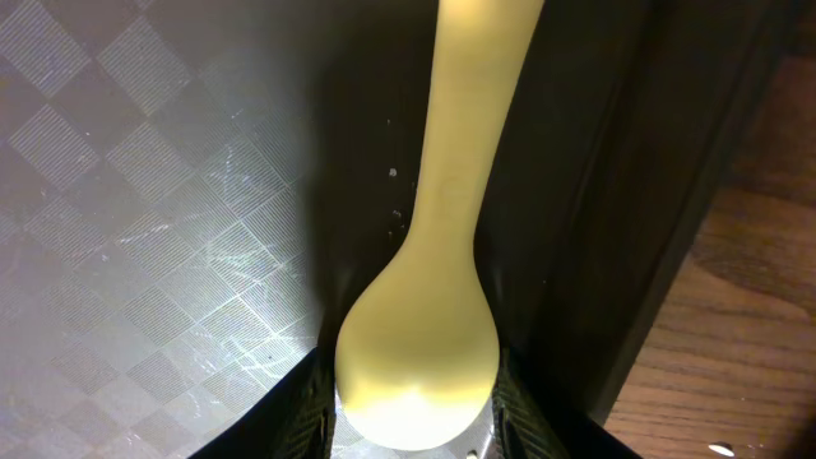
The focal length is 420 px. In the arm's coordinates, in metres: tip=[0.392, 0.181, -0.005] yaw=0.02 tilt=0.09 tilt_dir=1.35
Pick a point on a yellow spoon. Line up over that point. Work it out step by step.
Yellow spoon: at (417, 342)
Spot straight below the gripper: (403, 379)
Offset right in the image ≈ 0.003 m
Offset up in the image ≈ 0.015 m
Image right, in the arm's axes = (cos(yaw), sin(yaw)) = (cos(0.02), sin(0.02)) = (1.000, 0.020)
Image up, in the arm's axes = (-sin(yaw), cos(yaw)) = (-0.020, 1.000)
Move = offset right × image right + offset up × image up = 0.003 × (1.000, 0.020) + 0.015 × (-0.020, 1.000) = (0.003, 0.015) m
New position = tip + move = (0.392, 0.181) + (0.003, 0.015) = (0.395, 0.196) m
Length of the move = √(0.003² + 0.015²) = 0.015 m
Lined up already (within 0.02 m)? 0.015 < 0.02, so yes
